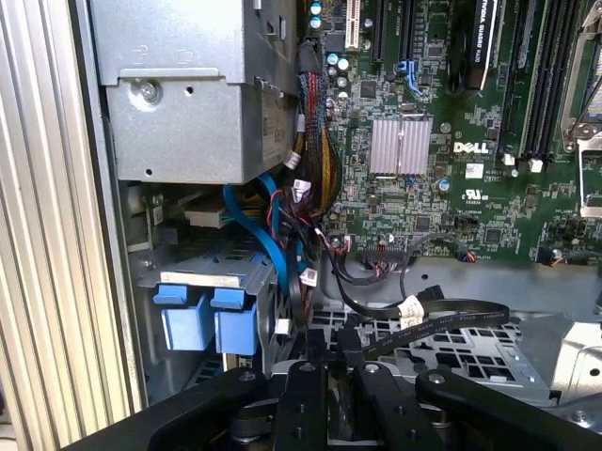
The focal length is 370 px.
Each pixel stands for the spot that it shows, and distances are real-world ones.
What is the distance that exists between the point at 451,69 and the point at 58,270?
0.414 m

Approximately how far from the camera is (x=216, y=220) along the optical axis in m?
0.242

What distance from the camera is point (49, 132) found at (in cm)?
35.0

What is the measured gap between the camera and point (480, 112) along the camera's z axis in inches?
10.94

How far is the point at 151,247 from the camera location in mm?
207

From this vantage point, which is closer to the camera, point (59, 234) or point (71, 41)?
point (71, 41)

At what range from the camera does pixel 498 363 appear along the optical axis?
0.276 metres

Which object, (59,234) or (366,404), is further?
(59,234)

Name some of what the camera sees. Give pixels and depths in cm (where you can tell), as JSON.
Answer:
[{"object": "white plug", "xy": [410, 310], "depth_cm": 22.5}, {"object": "perforated panel", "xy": [452, 351], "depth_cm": 28.9}, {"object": "flat black wire", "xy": [452, 319]}]

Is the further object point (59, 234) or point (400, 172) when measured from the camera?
point (59, 234)

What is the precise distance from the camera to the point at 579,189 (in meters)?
0.266

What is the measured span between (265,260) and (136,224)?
7.9cm

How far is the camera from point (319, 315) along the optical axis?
13.25 inches

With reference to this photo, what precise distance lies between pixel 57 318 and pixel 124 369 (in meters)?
0.268

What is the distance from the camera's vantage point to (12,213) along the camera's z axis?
380 millimetres

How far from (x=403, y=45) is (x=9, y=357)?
0.532m

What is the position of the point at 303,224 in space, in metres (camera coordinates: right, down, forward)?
(0.001, -0.004, 0.252)

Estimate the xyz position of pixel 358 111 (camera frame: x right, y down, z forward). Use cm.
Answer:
(4.4, -9.1, 28.6)
